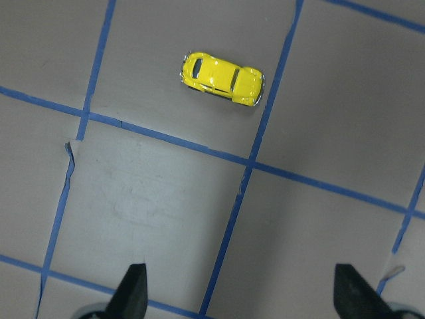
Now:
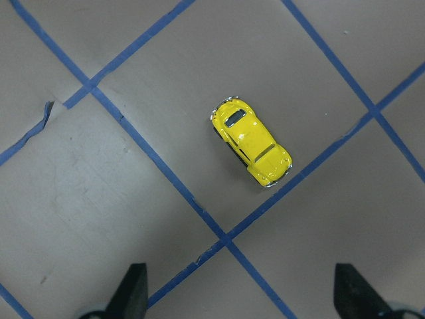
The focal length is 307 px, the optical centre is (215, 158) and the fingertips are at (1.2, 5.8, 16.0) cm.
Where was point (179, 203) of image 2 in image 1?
[201, 158]
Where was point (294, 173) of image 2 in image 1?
[270, 81]
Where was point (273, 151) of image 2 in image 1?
[240, 74]
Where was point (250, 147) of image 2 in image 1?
[221, 82]
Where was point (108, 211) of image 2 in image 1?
[154, 194]
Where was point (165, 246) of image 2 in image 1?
[211, 195]
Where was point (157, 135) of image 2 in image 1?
[153, 119]
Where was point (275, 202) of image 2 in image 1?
[270, 112]
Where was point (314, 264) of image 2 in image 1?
[330, 141]
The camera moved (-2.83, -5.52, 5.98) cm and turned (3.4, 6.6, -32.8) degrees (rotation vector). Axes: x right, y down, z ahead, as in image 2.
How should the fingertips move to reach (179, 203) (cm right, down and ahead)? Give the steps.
In image 1: (201, 158)
Lens distortion: small
Without the rotation = (201, 158) rotated by (-3.4, -6.6, 32.8) degrees = (164, 158)
Parallax in y = 158 - 203 = -45 px
Pixels from centre = 158 - 158 = 0 px
Depth = (focal length × move down - pixels from centre × move ahead) / parallax = (307 × (-5.52) - 0 × 5.98) / (-45) = (-1694.64 - 0) / (-45) = -1694.64 / (-45) = 37.7 cm
Right of the camera = (x - centre x) × depth / focal length = (179 - 215) × 37.7 / 307 = -4.4 cm
Down from the camera = (y - centre y) × depth / focal length = (203 - 158) × 37.7 / 307 = 5.5 cm
Offset = (right, down, depth) - fingertips = (-4.4, 5.5, 37.7) - (1.2, 5.8, 16.0) = (-5.6, -0.3, 21.7) cm
Between the fingers? no
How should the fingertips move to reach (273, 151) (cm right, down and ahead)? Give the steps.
In image 1: (240, 74)
Lens distortion: small
Without the rotation = (240, 74) rotated by (-3.4, -6.6, 32.8) degrees = (242, 110)
Parallax in y = 110 - 151 = -41 px
Pixels from centre = 110 - 158 = -48 px
Depth = (focal length × move down - pixels from centre × move ahead) / parallax = (307 × (-5.52) - (-48) × 5.98) / (-41) = (-1694.64 - (-287.04)) / (-41) = -1407.6 / (-41) = 34.3 cm
Right of the camera = (x - centre x) × depth / focal length = (273 - 215) × 34.3 / 307 = 6.5 cm
Down from the camera = (y - centre y) × depth / focal length = (151 - 158) × 34.3 / 307 = -0.8 cm
Offset = (right, down, depth) - fingertips = (6.5, -0.8, 34.3) - (1.2, 5.8, 16.0) = (5.3, -6.6, 18.3) cm
Between the fingers? no
